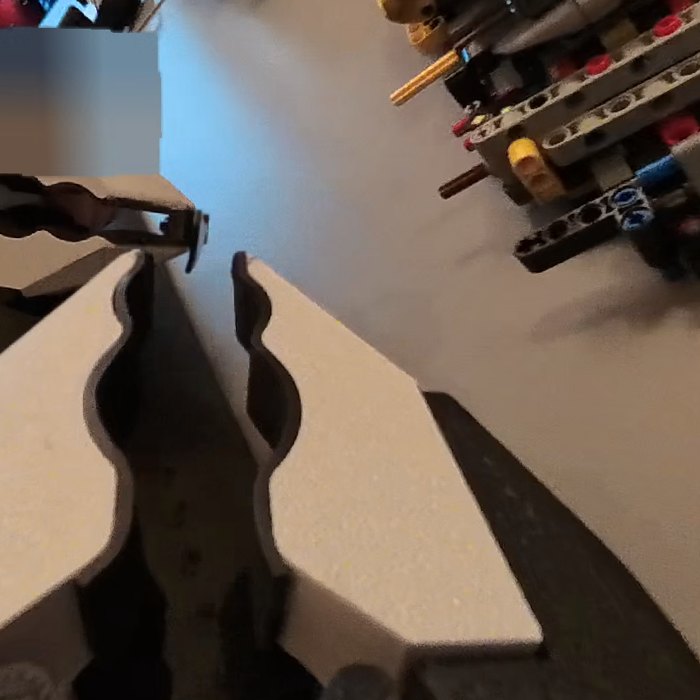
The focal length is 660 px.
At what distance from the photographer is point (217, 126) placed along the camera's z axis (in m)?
0.437

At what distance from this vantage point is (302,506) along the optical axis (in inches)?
3.09

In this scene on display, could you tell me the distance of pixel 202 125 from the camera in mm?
454

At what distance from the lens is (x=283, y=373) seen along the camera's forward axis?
0.099 metres

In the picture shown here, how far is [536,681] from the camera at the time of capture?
6.7cm

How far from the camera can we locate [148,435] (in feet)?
0.854

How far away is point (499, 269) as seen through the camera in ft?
0.728

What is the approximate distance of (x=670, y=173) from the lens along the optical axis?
17.1 centimetres

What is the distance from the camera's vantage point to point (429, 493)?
83 millimetres
